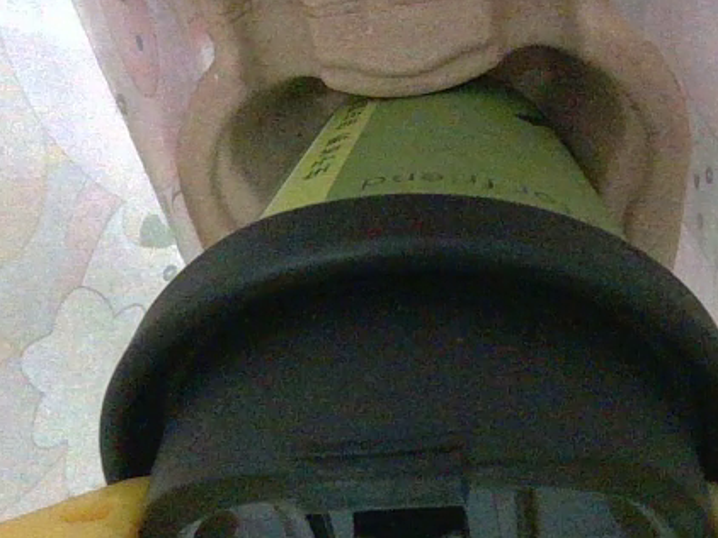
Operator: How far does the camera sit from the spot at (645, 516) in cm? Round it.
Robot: 7 cm
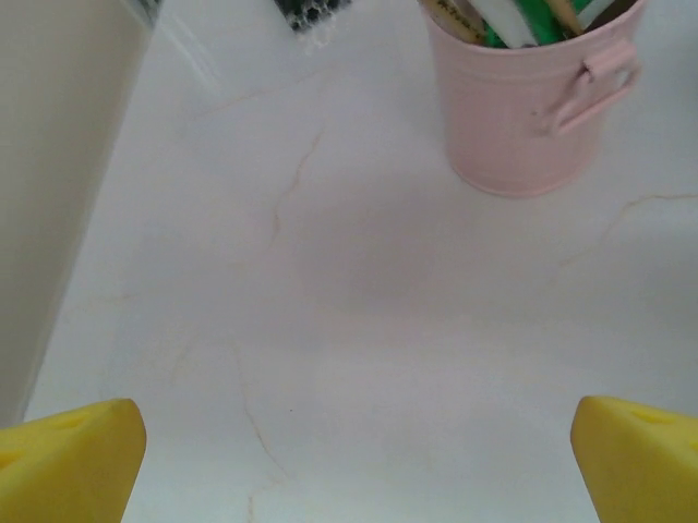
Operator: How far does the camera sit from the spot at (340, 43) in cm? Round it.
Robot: 35 cm
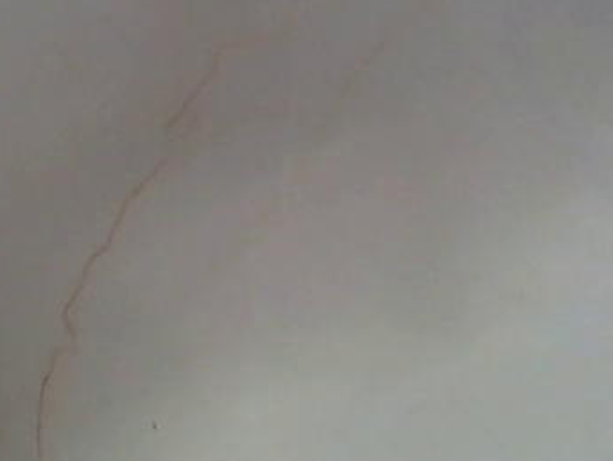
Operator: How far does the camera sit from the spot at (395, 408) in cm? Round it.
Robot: 21 cm
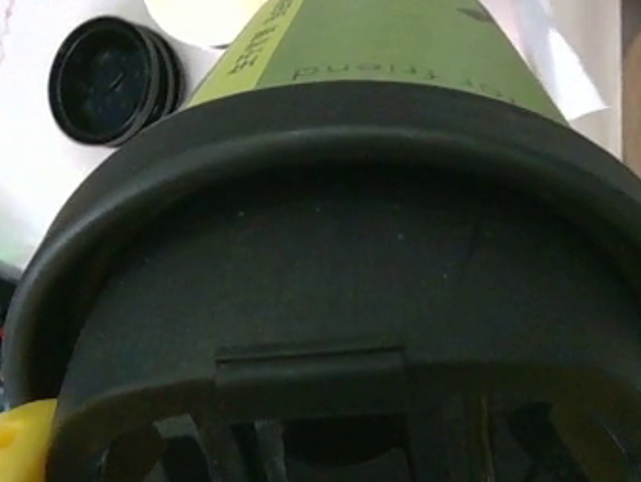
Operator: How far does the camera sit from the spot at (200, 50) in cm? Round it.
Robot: 52 cm
